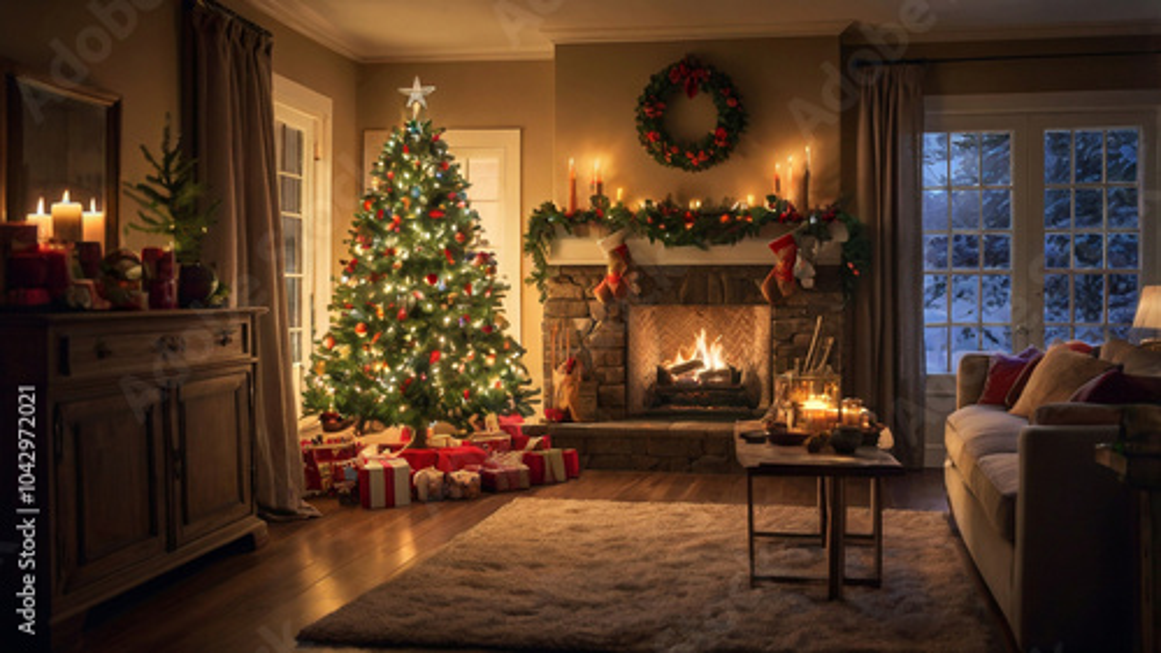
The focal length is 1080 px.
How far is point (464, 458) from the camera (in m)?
5.996
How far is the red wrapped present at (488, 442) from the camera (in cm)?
639.3
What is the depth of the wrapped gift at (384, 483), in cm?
549.2
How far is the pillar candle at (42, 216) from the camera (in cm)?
390.5
